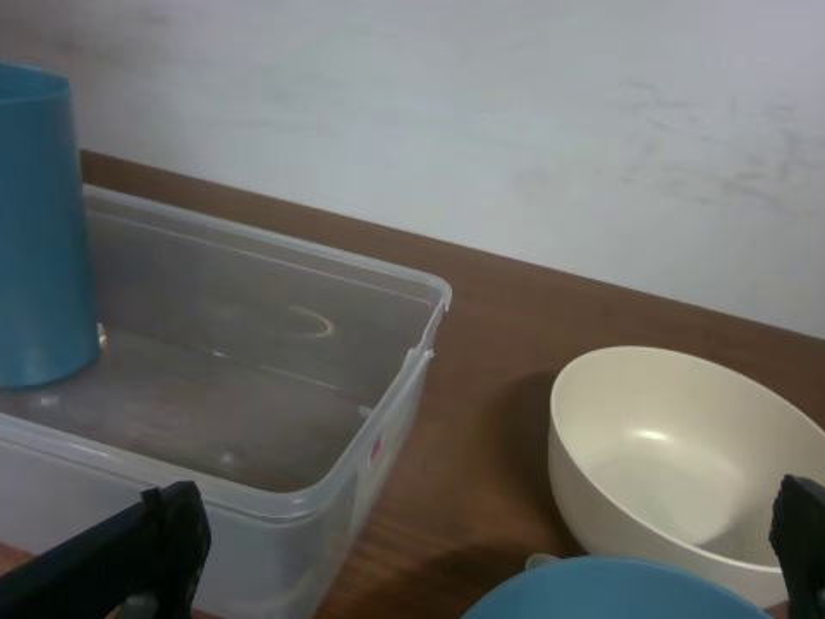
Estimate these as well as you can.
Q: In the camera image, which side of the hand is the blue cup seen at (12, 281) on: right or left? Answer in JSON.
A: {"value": "left"}
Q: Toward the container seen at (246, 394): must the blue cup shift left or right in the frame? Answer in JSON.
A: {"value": "right"}
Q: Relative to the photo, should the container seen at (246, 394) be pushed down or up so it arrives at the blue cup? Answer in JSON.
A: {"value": "up"}
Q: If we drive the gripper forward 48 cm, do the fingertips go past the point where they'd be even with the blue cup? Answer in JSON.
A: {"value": true}
